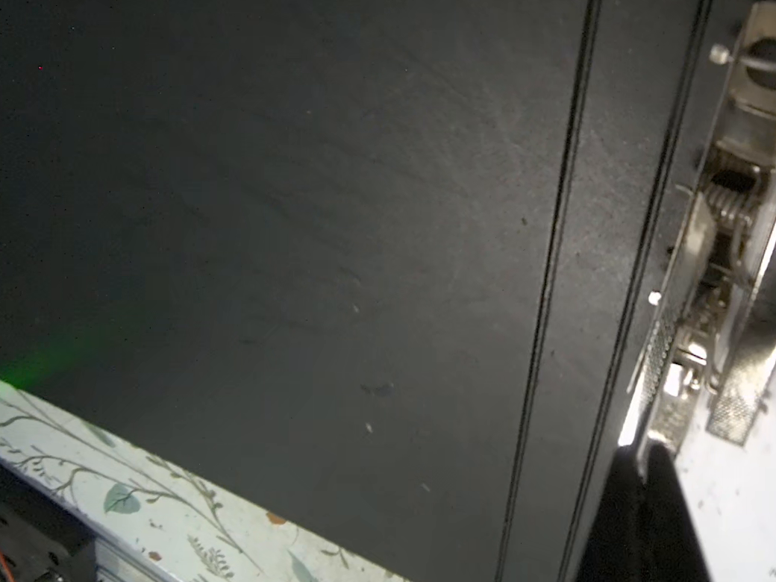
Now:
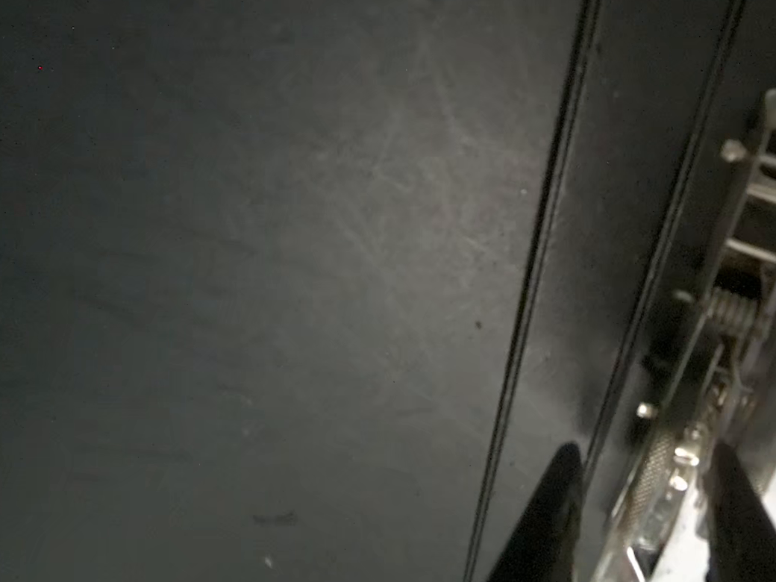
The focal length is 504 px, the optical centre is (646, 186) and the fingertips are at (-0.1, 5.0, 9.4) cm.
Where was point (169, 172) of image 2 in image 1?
[309, 92]
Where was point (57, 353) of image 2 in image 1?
[236, 237]
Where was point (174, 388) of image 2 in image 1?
[309, 269]
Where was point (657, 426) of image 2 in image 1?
[669, 319]
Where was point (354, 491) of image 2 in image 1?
[432, 368]
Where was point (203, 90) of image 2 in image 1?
[332, 26]
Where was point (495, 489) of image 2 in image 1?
[539, 376]
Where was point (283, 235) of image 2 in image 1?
[385, 142]
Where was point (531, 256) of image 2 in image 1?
[564, 159]
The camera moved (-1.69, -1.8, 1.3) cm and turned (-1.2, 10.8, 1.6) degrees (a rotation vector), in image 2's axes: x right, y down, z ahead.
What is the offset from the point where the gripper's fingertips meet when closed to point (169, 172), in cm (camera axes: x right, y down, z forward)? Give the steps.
Same point in image 1: (309, 92)
Lens distortion: small
Corrected for the turn = (309, 92) rotated by (1.2, -10.8, -1.6) degrees = (144, 77)
Disparity in y = 77 - 172 = -95 px
Pixels from centre = 77 - 186 = -109 px
Depth = (focal length · move down - pixels from centre · move ahead) / disparity = (504 · (-1.8) - (-109) · 1.3) / (-95) = (-907.2 - (-141.7)) / (-95) = -765.5 / (-95) = 8.1 cm
Right of the camera = (x - centre x) · depth / focal length = (169 - 646) · 8.1 / 504 = -7.7 cm
Down from the camera = (y - centre y) · depth / focal length = (172 - 186) · 8.1 / 504 = -0.2 cm
From the fingertips = (right, down, depth) - fingertips = (-7.7, -0.2, 8.1) - (-0.1, 5.0, 9.4) = (-7.6, -5.2, -1.3) cm
If I closed now, would that point be between the fingertips? no
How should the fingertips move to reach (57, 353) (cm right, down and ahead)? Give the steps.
Same point in image 1: (236, 237)
Lens distortion: small
Corrected for the turn = (236, 237) rotated by (1.2, -10.8, -1.6) degrees = (50, 251)
Disparity in y = 251 - 353 = -102 px
Pixels from centre = 251 - 186 = 65 px
Depth = (focal length · move down - pixels from centre · move ahead) / disparity = (504 · (-1.8) - 65 · 1.3) / (-102) = (-907.2 - 84.5) / (-102) = -991.7 / (-102) = 9.7 cm
Right of the camera ≈ -11.4 cm
Down from the camera ≈ 3.0 cm
From the fingertips = (right, down, depth) - fingertips = (-11.4, 3.0, 9.7) - (-0.1, 5.0, 9.4) = (-11.3, -2.0, 0.3) cm
If I closed now, would that point be between the fingertips? no
